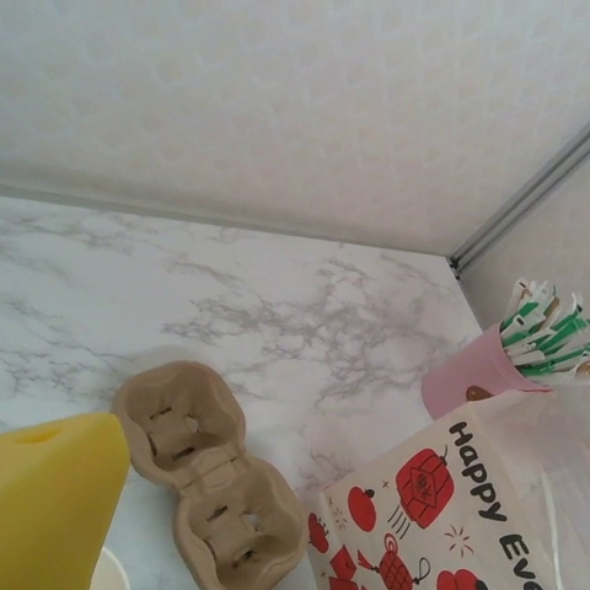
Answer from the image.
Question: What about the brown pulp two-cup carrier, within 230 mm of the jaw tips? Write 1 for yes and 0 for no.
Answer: 0

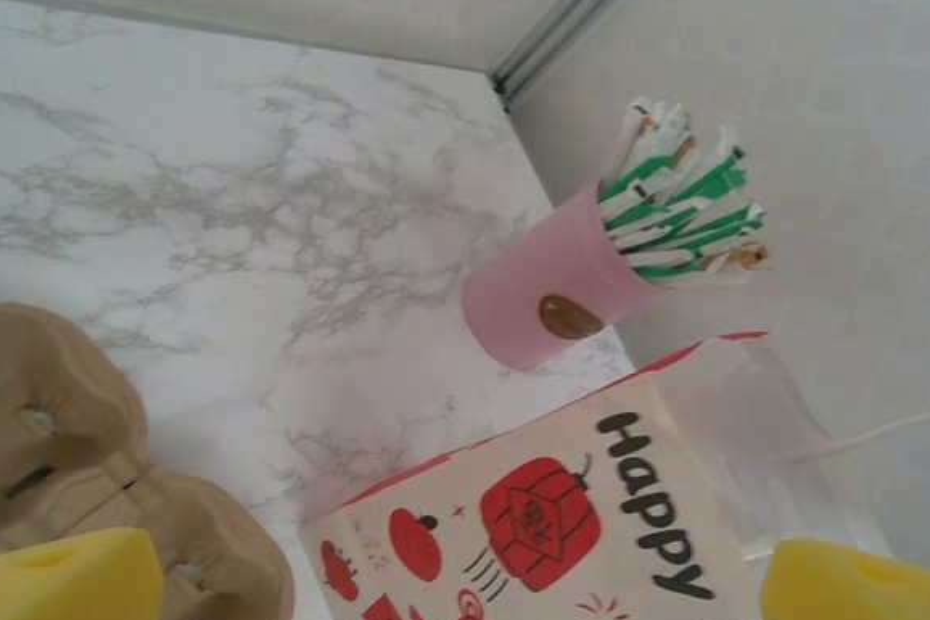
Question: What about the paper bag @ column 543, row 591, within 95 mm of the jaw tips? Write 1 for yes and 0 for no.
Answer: 0

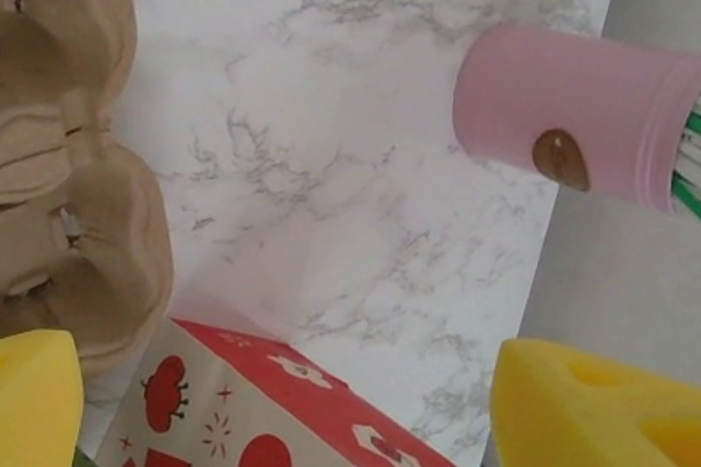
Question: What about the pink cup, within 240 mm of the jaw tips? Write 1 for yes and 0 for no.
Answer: 0

